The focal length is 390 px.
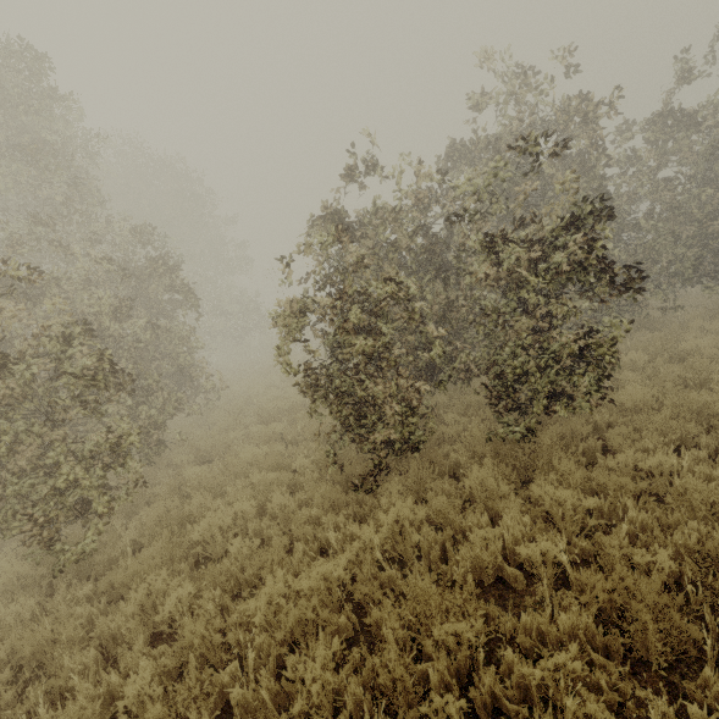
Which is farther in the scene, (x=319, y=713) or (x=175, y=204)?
(x=175, y=204)

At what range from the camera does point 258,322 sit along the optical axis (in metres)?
29.6

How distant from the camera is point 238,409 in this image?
12690 millimetres

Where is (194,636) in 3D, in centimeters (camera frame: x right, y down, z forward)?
(-162, 271, 371)

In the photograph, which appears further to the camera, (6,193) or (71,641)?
(6,193)

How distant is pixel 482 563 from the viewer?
163 inches

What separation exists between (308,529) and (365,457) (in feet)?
8.73

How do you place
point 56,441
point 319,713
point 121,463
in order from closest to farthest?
point 319,713
point 56,441
point 121,463

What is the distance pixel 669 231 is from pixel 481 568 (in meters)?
11.6

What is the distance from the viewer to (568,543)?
448cm

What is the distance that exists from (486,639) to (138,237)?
13.1 metres

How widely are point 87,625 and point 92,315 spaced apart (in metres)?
6.64

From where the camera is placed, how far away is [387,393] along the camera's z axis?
5532 millimetres

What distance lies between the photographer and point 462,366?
24.2ft

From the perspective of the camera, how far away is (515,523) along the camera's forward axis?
170 inches

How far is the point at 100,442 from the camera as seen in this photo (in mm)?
5696

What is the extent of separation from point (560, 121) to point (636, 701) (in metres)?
10.7

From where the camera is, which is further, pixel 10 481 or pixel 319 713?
pixel 10 481

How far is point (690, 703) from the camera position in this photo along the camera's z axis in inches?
101

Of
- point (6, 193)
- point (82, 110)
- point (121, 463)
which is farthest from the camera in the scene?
point (82, 110)

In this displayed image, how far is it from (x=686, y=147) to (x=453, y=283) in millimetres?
7858

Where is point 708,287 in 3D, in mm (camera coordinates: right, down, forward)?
(9414, -1922, 10793)

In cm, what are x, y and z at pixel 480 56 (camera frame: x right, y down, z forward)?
(267, -672, 894)
